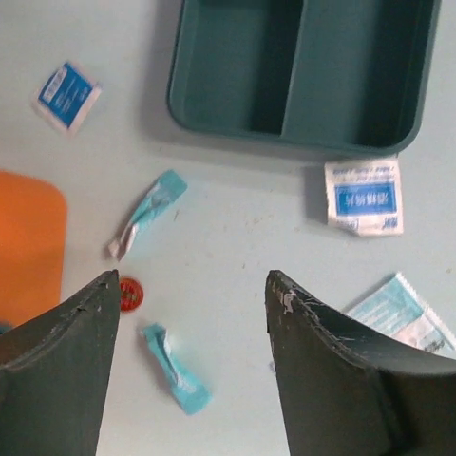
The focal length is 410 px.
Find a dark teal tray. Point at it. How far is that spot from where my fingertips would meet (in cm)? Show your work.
Where the fingertips would meet: pixel (191, 281), depth ~ 14.9 cm
Dark teal tray: pixel (300, 71), depth ~ 27.6 cm
Ahead = object depth - fingertip depth = 27.6 - 14.9 = 12.7 cm
Right of the fingertips ~ 7.3 cm
Down from the fingertips ~ -12.5 cm
Total distance = sqrt(ahead**2 + right**2 + down**2) = sqrt(12.7**2 + 7.3**2 + (-12.5)**2) = 19.3 cm
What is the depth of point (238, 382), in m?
0.284
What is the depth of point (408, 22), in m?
0.264
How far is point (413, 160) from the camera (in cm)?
26.4
